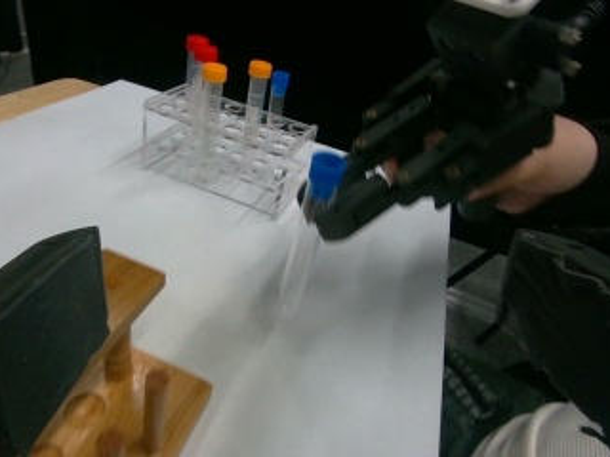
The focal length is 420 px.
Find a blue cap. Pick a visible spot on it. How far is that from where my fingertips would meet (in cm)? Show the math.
Where the fingertips would meet: pixel (298, 256), depth ≈ 11.4 cm
Blue cap: pixel (328, 166), depth ≈ 19.3 cm
Ahead = object depth − fingertip depth = 19.3 − 11.4 = 7.9 cm
Right of the fingertips ≈ 2.1 cm
Down from the fingertips ≈ -3.7 cm
Distance = √(ahead² + right² + down²) = √(7.9² + 2.1² + (-3.7)²) = 9.0 cm
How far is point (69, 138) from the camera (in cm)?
46.1
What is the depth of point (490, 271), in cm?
147.9
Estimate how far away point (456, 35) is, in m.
0.199
